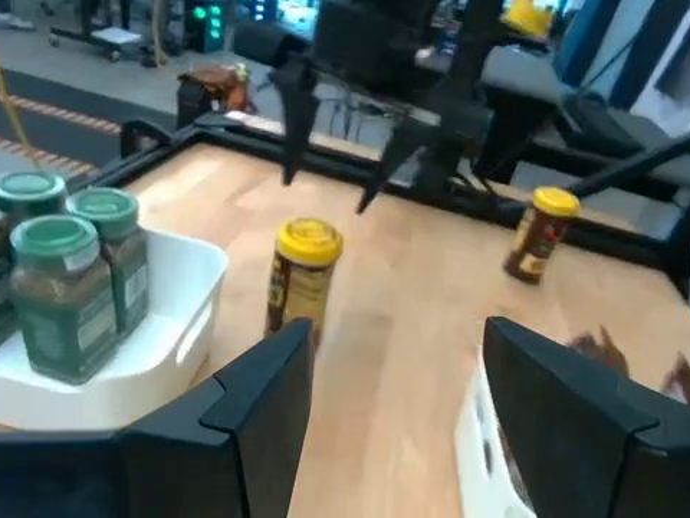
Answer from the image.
> After releasing the small brown packet located at (686, 389), which way in the camera image should the wrist move to get to the yellow-lidded jar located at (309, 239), left or right?
left
> Going to the yellow-lidded jar after the small brown packet located at (686, 389), would the gripper head left or right?
left
> Zoomed in at the top of this image and scrolling down, which of the small brown packet located at (686, 389) or the yellow-lidded jar comes into view first?
the yellow-lidded jar
